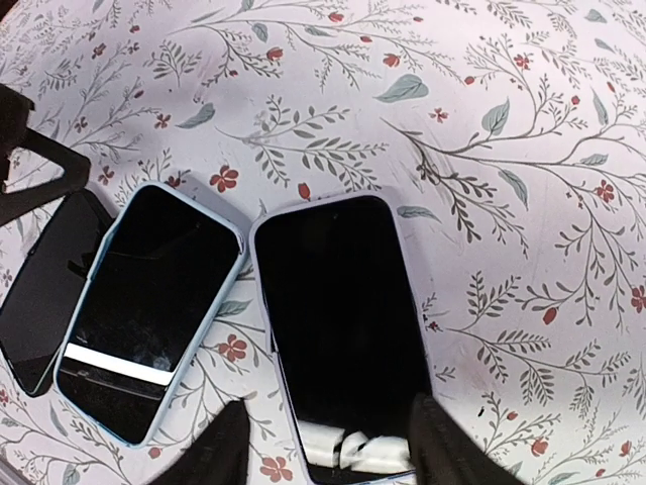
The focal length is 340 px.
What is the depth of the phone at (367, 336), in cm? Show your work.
True span ≈ 7.0 cm
Edges: (278, 356), (418, 325)
Span in pixels = sqrt((418 - 278)^2 + (356 - 325)^2) = 143 px
Depth = focal length * true span / span in pixels = 340 * 7.0 / 143 = 16.6 cm
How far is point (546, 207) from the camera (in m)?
0.174
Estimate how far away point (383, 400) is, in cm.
15.5
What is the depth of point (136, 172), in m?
0.199
